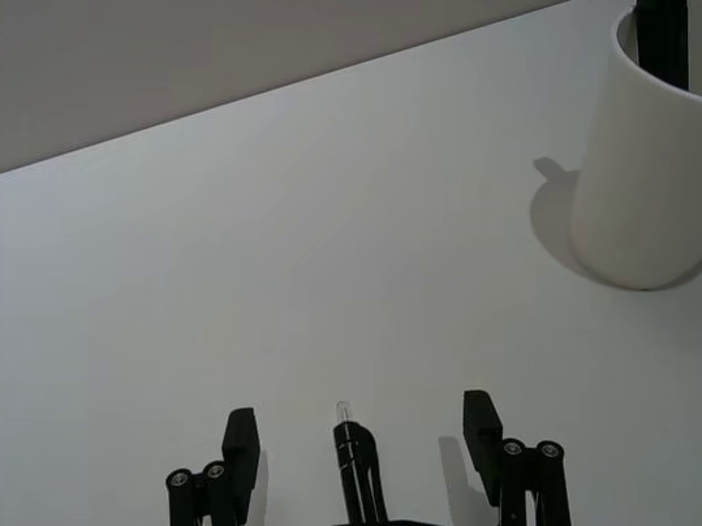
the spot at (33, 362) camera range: 9.0 in
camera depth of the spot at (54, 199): 11.4 in
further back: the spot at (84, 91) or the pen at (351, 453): The spot at (84, 91)
